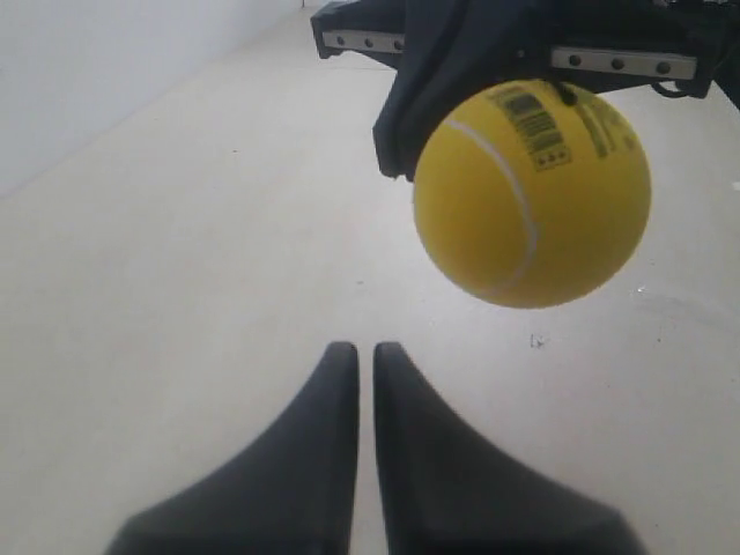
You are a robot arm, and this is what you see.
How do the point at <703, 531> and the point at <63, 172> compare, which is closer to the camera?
point at <703, 531>
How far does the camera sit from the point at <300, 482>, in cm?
6
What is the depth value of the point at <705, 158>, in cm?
52
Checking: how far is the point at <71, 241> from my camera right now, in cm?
46
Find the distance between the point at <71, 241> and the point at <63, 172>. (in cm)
13
